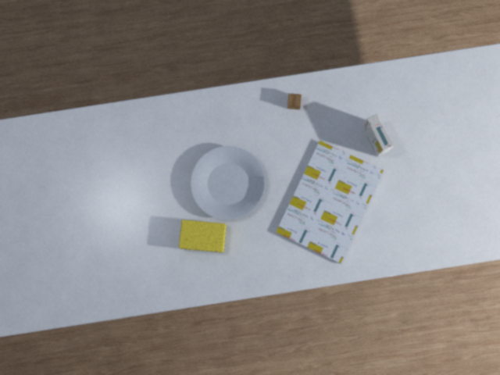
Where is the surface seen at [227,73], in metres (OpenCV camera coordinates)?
(-0.080, -0.412, 2.132)

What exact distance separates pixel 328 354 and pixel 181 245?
86.2 cm

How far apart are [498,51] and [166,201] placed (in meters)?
0.882

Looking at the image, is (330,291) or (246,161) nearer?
(246,161)

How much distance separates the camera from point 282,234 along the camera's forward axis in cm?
137.7

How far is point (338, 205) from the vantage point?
138.5cm

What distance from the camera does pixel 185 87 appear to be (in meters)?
2.126

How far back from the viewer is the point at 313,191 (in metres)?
1.391

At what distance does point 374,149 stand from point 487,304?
3.002 feet

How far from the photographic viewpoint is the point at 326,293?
2008 mm

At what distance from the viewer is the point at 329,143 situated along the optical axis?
4.652 feet

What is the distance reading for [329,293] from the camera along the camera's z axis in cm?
200.8

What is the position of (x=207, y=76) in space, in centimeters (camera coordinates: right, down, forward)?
(-15.3, -39.7, 213.1)

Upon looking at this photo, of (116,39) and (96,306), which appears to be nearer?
(96,306)

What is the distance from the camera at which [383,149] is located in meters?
1.344

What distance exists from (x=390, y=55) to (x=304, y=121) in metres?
0.859
